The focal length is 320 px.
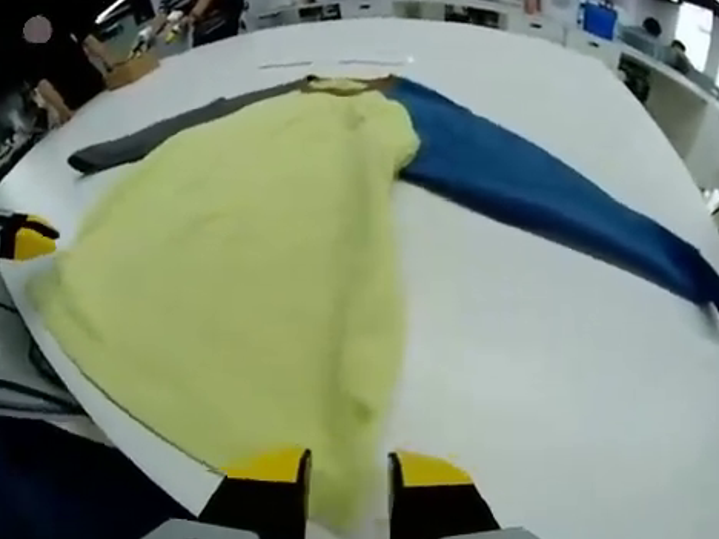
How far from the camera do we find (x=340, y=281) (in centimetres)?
18.1

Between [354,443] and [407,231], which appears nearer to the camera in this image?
[354,443]

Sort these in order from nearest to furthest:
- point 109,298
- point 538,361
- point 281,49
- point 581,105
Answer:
point 538,361
point 109,298
point 581,105
point 281,49

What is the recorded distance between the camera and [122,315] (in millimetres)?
183

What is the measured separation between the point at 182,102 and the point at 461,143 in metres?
0.505

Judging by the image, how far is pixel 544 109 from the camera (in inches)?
12.81

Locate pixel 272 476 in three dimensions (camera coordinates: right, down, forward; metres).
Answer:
(-0.025, 0.062, 0.080)

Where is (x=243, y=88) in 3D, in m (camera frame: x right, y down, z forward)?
(-0.182, -0.301, 0.448)

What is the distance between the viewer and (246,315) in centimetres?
17.3

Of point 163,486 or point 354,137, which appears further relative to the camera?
point 354,137

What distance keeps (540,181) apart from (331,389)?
0.218 meters

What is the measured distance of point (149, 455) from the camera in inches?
4.86

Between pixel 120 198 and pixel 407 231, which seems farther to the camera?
pixel 120 198

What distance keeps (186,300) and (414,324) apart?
0.139 meters

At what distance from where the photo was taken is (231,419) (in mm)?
136

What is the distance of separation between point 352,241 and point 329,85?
287mm

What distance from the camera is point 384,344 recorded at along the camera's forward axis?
0.505 ft

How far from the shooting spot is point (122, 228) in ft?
0.814

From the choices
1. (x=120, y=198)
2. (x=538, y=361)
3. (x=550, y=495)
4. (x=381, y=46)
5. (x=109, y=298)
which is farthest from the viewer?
(x=381, y=46)

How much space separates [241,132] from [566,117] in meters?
0.388

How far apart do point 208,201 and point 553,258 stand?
263 mm

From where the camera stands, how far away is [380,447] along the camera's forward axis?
0.124m

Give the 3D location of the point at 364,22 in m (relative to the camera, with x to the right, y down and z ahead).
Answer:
(0.029, -0.769, 0.793)
